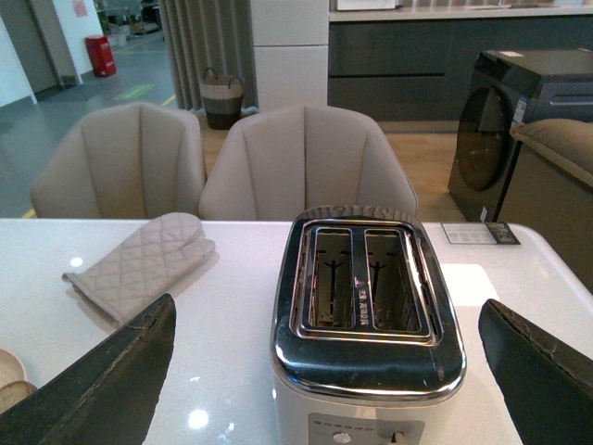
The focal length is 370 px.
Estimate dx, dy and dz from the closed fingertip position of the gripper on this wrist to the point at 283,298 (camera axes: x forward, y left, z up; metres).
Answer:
(0.224, 0.019, -0.041)

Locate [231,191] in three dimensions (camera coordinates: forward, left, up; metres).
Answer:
(0.857, 0.152, 0.082)

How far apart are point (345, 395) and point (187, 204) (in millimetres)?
736

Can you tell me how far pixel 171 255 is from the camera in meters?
0.648

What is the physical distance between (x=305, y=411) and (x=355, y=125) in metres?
0.736

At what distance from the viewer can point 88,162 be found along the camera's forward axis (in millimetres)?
973

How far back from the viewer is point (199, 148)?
917 millimetres

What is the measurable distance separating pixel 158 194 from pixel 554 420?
1.018 m

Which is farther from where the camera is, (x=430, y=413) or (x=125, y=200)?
(x=125, y=200)

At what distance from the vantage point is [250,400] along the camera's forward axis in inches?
17.75

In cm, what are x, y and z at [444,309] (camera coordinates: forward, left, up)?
(31.1, -12.5, -7.0)

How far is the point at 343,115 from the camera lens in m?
0.894

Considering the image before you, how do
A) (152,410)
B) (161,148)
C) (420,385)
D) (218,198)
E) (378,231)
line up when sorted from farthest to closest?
(161,148)
(218,198)
(378,231)
(420,385)
(152,410)

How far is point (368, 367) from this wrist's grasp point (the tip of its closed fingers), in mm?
187

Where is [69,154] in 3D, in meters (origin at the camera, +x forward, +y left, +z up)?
(0.941, 0.586, 0.187)

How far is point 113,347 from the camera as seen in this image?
7.6 cm

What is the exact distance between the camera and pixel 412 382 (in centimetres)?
25.6

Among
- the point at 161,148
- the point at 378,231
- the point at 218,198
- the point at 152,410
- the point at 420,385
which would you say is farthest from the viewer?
the point at 161,148

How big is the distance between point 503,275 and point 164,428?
22.58 inches

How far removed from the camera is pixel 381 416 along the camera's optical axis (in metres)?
0.263

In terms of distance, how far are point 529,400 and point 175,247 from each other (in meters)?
0.647

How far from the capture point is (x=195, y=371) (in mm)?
486

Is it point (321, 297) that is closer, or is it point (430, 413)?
point (430, 413)

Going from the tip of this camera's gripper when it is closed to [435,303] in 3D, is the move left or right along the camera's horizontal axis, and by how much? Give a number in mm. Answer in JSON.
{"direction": "right", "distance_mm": 112}

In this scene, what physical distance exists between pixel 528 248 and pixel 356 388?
60.3 centimetres

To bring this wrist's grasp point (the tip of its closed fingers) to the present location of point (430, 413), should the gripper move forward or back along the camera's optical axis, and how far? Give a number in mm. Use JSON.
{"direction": "forward", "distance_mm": 159}

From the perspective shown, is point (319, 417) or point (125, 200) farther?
point (125, 200)
